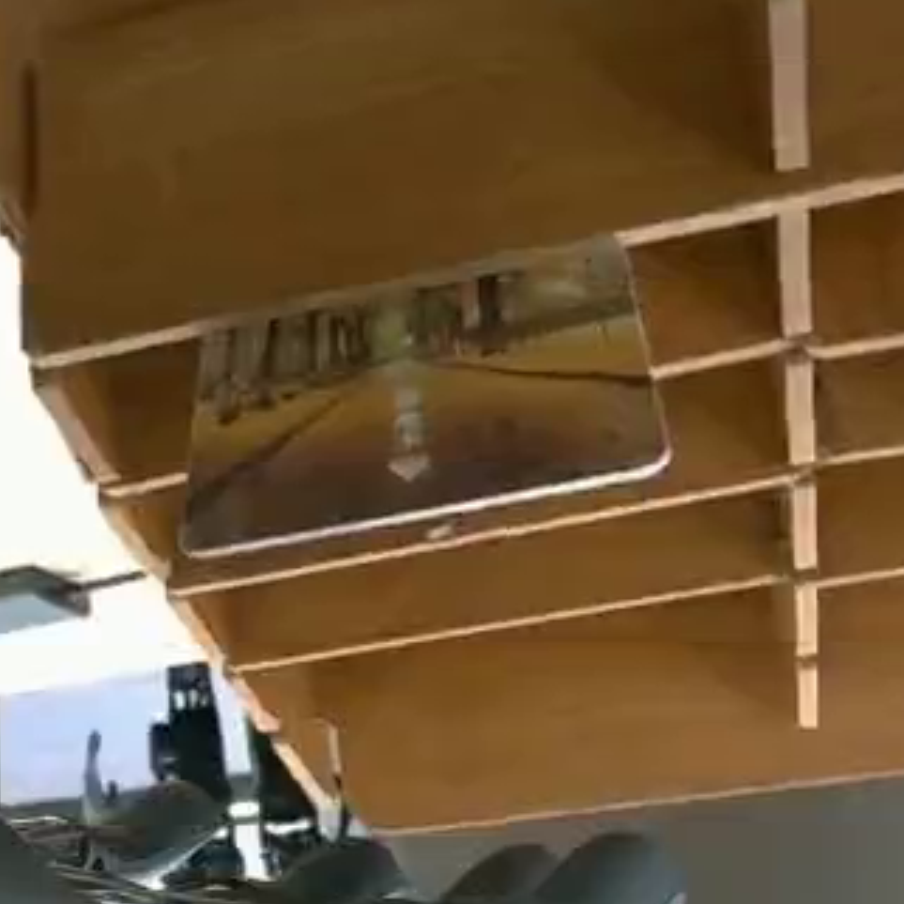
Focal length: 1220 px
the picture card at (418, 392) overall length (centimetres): 5.3
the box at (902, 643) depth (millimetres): 241
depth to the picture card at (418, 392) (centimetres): 14.0
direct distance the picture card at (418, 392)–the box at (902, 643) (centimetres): 14.8
